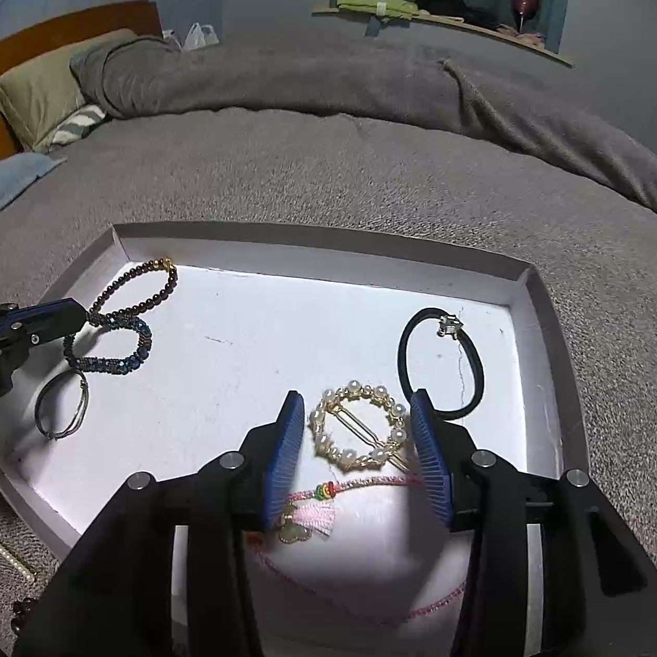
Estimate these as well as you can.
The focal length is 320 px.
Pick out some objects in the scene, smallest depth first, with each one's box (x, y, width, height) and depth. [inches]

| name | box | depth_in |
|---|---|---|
| pearl hair clip | [309, 380, 101, 92] | 5.5 |
| blue beaded bracelet | [63, 315, 89, 60] | 5.6 |
| black hair tie | [397, 308, 87, 113] | 6.5 |

